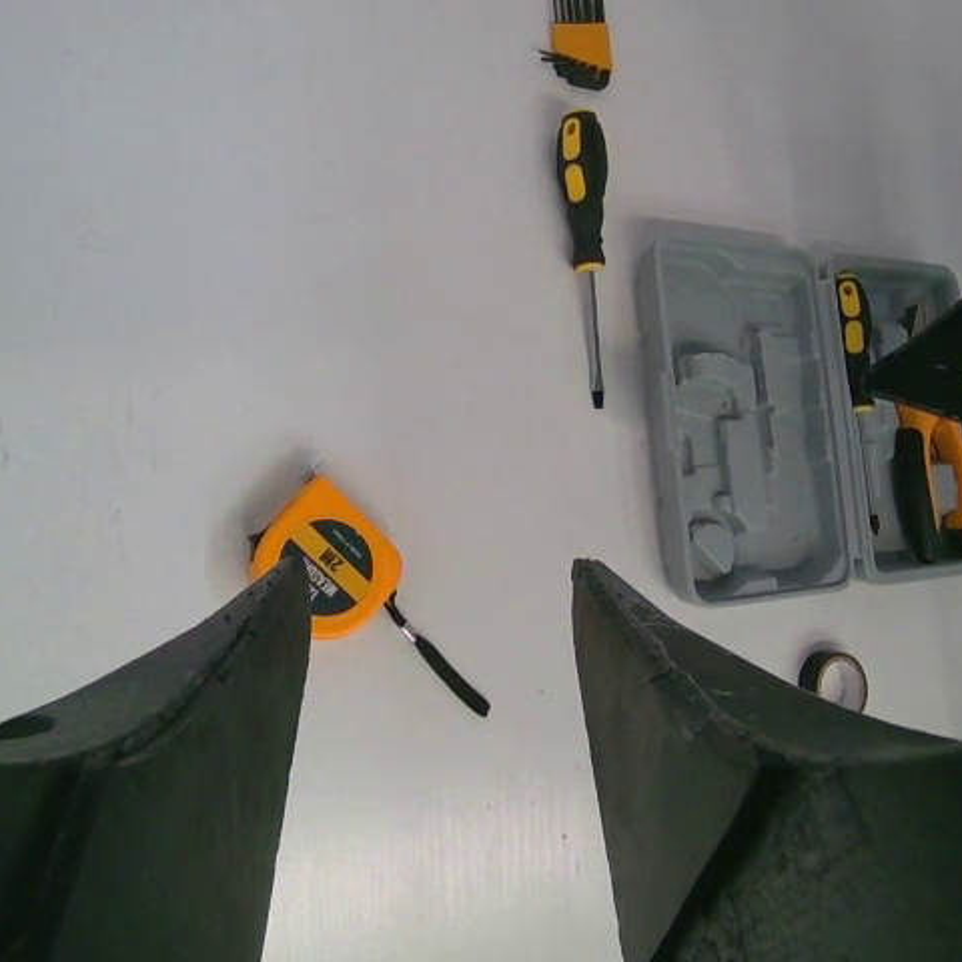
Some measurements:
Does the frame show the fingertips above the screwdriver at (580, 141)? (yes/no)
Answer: No.
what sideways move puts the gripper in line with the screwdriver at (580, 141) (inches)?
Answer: 2.8 inches to the right.
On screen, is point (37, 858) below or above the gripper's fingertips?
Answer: Below.
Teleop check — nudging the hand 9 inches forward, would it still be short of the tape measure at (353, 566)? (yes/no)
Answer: No.
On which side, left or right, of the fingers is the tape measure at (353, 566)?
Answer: Left.
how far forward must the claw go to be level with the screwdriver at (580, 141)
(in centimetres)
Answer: Roughly 31.5 centimetres.
